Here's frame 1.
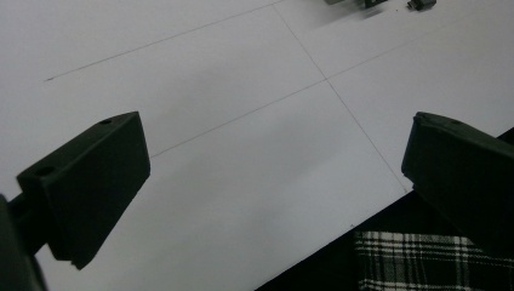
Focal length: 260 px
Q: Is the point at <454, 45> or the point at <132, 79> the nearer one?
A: point at <132, 79>
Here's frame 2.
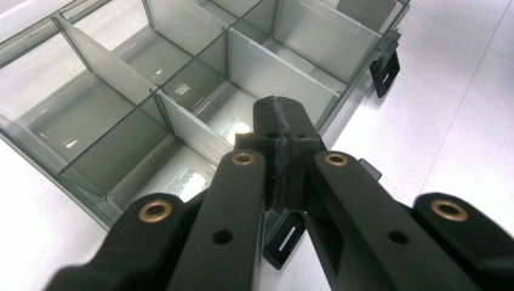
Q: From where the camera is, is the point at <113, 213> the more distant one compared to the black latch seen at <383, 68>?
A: No
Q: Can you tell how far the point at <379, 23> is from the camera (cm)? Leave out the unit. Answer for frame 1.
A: 24.9
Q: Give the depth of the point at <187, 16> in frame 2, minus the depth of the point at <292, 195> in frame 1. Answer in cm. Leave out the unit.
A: -4.1
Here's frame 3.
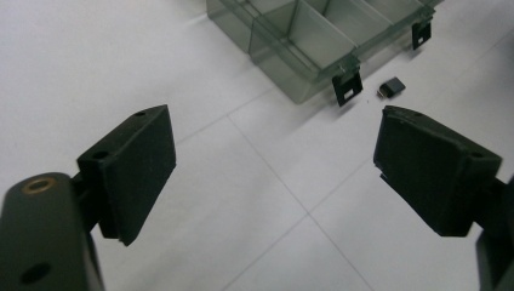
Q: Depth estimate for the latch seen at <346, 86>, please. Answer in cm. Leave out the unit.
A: 20.7
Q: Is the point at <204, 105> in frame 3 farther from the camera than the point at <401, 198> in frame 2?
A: Yes
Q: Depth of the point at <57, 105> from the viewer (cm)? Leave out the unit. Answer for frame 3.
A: 18.3
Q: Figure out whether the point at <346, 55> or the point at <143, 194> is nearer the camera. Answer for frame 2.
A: point at <143, 194>
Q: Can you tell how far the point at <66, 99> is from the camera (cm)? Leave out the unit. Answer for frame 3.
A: 18.6
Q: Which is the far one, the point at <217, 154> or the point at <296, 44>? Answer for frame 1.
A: point at <296, 44>
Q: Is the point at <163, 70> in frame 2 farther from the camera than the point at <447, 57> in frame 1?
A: No
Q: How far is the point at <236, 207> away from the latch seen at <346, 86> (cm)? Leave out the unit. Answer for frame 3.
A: 12.6
